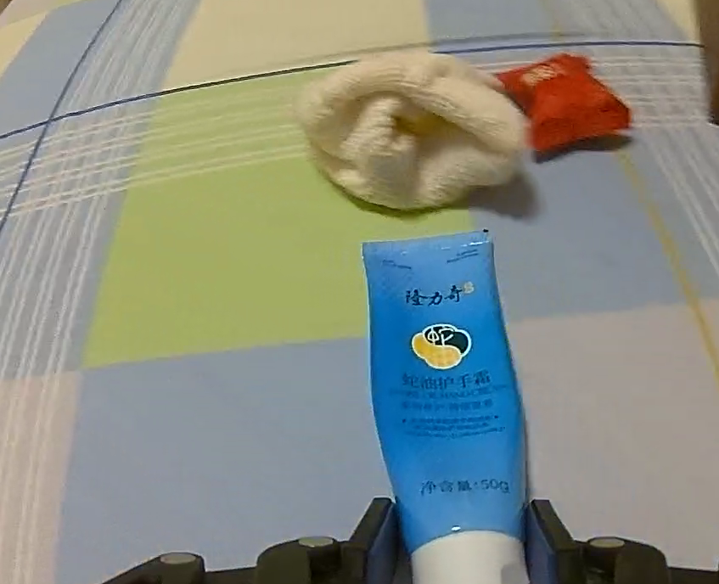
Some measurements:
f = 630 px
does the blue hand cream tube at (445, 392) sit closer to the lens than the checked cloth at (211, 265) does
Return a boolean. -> true
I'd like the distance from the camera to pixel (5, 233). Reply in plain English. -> Estimated at 0.275 m.
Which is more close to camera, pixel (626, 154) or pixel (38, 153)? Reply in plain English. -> The nearer one is pixel (626, 154).
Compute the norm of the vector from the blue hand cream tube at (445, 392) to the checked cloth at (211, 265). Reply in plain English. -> Approximately 0.115 m.
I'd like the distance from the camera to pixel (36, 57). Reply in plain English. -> The camera is 0.387 m from pixel (36, 57).
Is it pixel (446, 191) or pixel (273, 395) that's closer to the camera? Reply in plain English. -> Pixel (273, 395), by the look of it.
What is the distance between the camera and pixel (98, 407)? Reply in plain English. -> Approximately 0.206 m.
